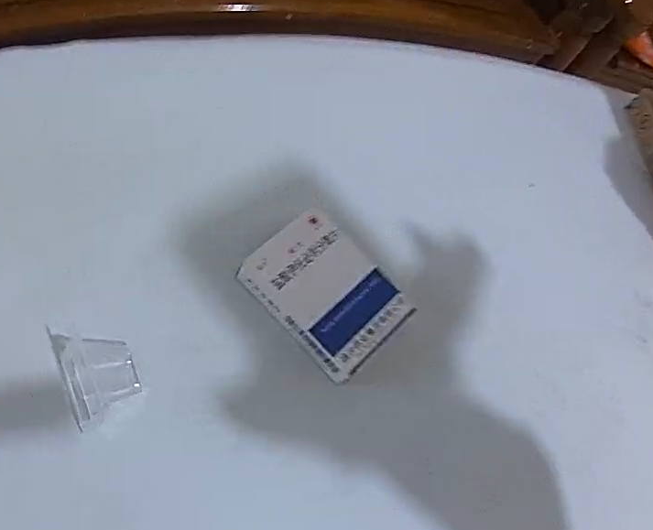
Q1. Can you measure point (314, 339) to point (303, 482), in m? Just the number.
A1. 0.076

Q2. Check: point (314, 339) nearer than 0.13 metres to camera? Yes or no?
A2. no

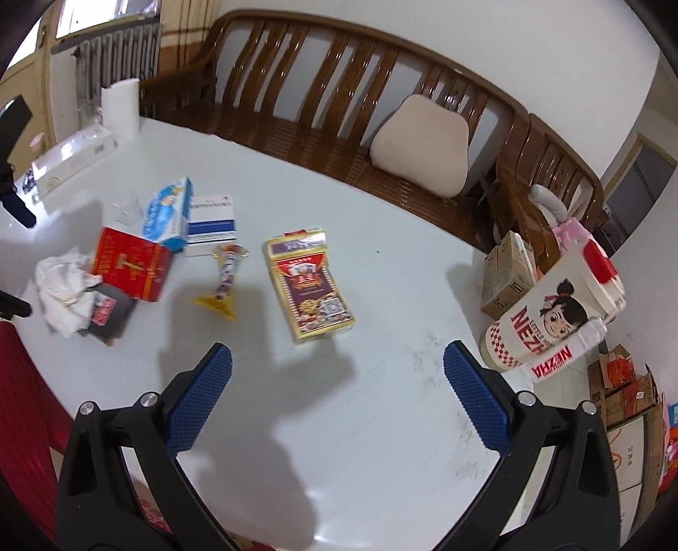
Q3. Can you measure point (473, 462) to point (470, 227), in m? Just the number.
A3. 0.925

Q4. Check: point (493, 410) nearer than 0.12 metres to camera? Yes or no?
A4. yes

